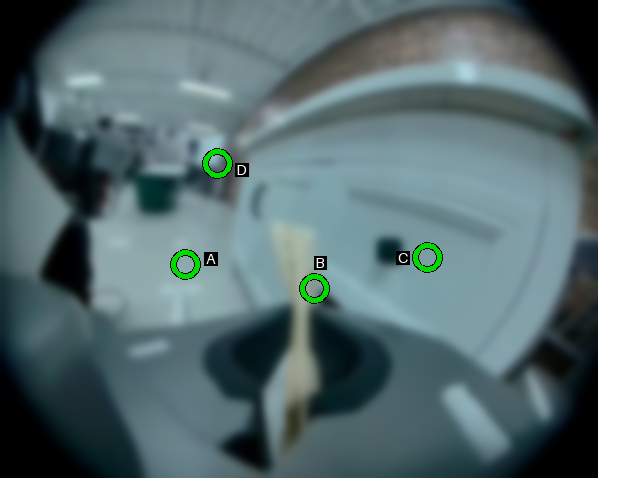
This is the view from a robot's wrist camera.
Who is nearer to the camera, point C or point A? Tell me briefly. Should be point C.
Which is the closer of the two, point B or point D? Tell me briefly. Point B, by the look of it.
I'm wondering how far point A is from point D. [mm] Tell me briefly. Roughly 3215 millimetres in a straight line.
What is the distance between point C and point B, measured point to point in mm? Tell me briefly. It's about 123 millimetres.
